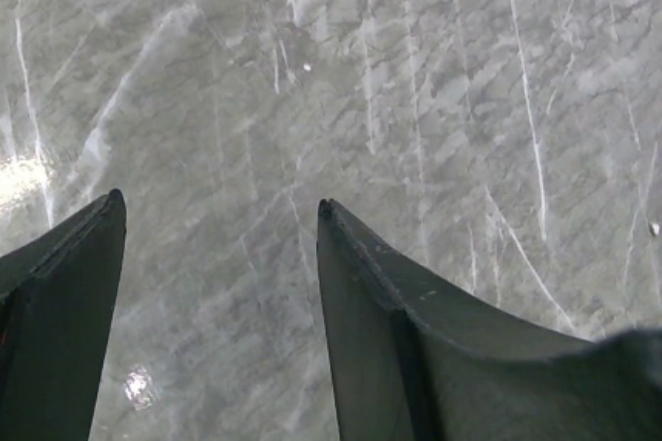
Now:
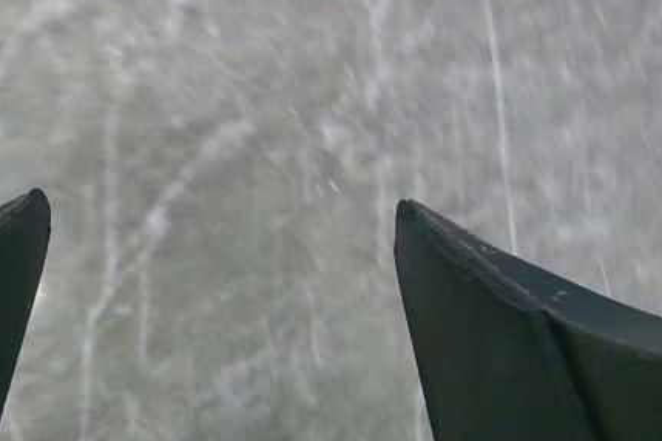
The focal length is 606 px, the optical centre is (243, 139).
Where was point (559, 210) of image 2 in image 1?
[580, 53]
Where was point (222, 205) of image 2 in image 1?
[174, 115]
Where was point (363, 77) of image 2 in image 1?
out of view
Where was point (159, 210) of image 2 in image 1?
[98, 134]
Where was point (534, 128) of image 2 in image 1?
out of view
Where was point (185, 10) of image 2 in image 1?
out of view
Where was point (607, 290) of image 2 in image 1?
[635, 139]
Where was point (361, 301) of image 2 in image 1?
[354, 200]
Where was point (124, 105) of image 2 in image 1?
[30, 8]
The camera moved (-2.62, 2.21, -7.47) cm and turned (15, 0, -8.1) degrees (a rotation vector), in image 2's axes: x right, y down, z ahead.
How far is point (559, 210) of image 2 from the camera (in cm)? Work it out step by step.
Same point in image 1: (580, 53)
Lens distortion: small
Without the rotation = (580, 53) rotated by (-15, 0, 8.1) degrees = (580, 261)
Disparity in y = 261 - 210 = 51 px
Pixels from centre = 261 - 139 = 122 px
Depth = (focal length × move down - pixels from centre × move ahead) / disparity = (606 × 2.21 - 122 × (-7.47)) / 51 = (1339.26 - (-911.34)) / 51 = 2250.6 / 51 = 44.1 cm
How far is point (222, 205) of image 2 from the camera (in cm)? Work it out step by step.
Same point in image 1: (174, 115)
Lens distortion: small
Without the rotation = (174, 115) rotated by (-15, 0, 8.1) degrees = (165, 266)
Disparity in y = 266 - 205 = 61 px
Pixels from centre = 266 - 139 = 127 px
Depth = (focal length × move down - pixels from centre × move ahead) / disparity = (606 × 2.21 - 127 × (-7.47)) / 61 = (1339.26 - (-948.69)) / 61 = 2287.95 / 61 = 37.5 cm
